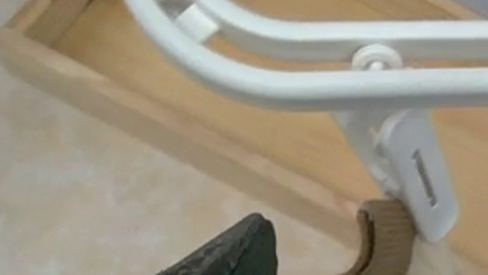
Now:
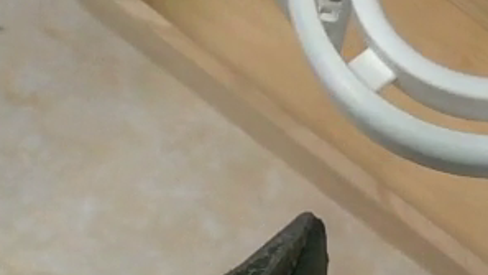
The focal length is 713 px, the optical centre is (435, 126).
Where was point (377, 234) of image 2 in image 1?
[342, 244]
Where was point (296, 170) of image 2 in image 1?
[254, 197]
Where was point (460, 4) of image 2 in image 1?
[385, 9]
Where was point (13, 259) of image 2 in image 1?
out of view
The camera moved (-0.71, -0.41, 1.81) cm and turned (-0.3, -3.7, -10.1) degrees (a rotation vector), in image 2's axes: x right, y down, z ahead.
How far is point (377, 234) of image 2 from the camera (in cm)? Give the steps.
Match in image 1: (342, 244)
Lens distortion: small
Without the rotation = (342, 244) rotated by (0.3, 3.7, 10.1) degrees = (370, 225)
Disparity in y = 225 − 234 = -9 px, too small to triangulate
Estimated depth ≈ 57.2 cm
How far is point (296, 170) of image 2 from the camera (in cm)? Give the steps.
Match in image 1: (254, 197)
Lens distortion: small
Without the rotation = (254, 197) rotated by (0.3, 3.7, 10.1) degrees = (293, 164)
Disparity in y = 164 − 170 = -6 px, too small to triangulate
Estimated depth ≈ 57.2 cm
